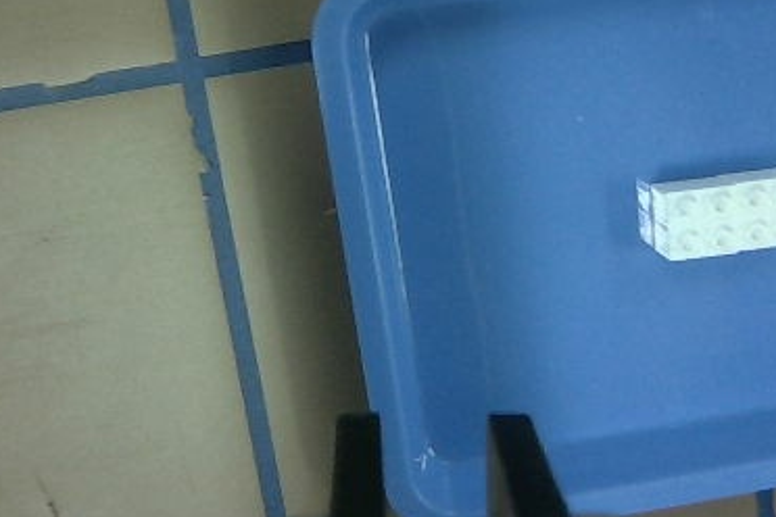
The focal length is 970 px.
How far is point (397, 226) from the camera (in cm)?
44.5
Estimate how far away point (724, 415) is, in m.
0.475
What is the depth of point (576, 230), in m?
0.454
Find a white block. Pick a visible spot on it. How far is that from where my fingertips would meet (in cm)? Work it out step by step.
Where the fingertips would meet: at (433, 475), depth ≈ 16.0 cm
White block: at (731, 213), depth ≈ 43.6 cm
Ahead = object depth − fingertip depth = 43.6 − 16.0 = 27.6 cm
Right of the fingertips ≈ 15.6 cm
Down from the fingertips ≈ -1.9 cm
Distance = √(ahead² + right² + down²) = √(27.6² + 15.6² + (-1.9)²) = 31.8 cm
